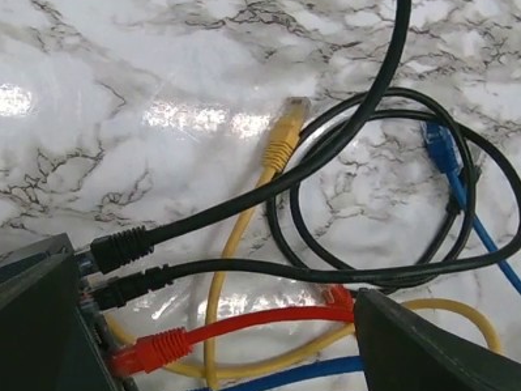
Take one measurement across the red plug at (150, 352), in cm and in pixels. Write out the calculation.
True size ≈ 1.4 cm
Opposite edges: (145, 337), (156, 370)
Size in pixels = √((156 − 145)² + (370 − 337)²) = 35 px
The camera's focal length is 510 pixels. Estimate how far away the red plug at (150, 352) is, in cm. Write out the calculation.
Depth = focal length × true size ÷ size in pixels = 510 × 1.4 ÷ 35 = 20.4 cm
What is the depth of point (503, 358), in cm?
9.2
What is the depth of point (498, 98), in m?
0.34
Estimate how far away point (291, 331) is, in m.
0.30
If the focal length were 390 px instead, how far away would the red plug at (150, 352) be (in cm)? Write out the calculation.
Depth = focal length × true size ÷ size in pixels = 390 × 1.4 ÷ 35 = 15.6 cm
